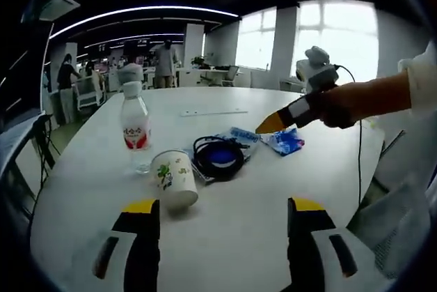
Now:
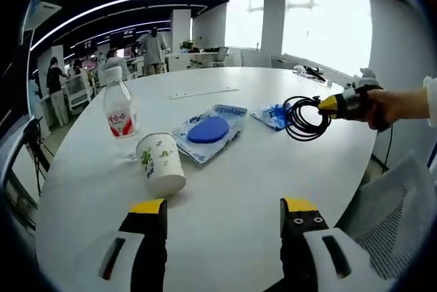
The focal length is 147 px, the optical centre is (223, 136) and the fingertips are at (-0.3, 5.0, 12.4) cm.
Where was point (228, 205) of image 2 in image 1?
[237, 222]
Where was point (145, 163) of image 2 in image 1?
[162, 176]
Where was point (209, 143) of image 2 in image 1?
[221, 164]
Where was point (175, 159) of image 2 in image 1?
[190, 177]
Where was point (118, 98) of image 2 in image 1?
[136, 113]
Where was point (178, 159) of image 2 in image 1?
[192, 176]
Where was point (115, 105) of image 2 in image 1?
[132, 119]
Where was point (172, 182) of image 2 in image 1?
[187, 197]
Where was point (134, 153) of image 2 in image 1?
[146, 166]
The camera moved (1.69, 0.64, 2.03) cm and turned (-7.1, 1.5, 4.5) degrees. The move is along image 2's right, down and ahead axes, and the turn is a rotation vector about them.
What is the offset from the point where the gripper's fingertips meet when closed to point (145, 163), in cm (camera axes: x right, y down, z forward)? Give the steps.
In image 1: (162, 176)
Lens distortion: too large to triangulate
Depth by eye ≈ 18.5 cm
Right of the camera ≈ -11.1 cm
Down from the camera ≈ 3.9 cm
Offset = (right, down, depth) - fingertips = (-11.1, 3.9, 18.5) - (-0.3, 5.0, 12.4) = (-10.8, -1.1, 6.1) cm
Would the fingertips close on that exact spot? no
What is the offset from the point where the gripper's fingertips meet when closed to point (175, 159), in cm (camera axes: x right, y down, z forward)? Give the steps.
In image 1: (190, 177)
Lens distortion: too large to triangulate
Depth by eye ≈ 19.5 cm
Right of the camera ≈ -6.8 cm
Down from the camera ≈ 3.3 cm
Offset = (right, down, depth) - fingertips = (-6.8, 3.3, 19.5) - (-0.3, 5.0, 12.4) = (-6.5, -1.7, 7.1) cm
Would the fingertips close on that exact spot? no
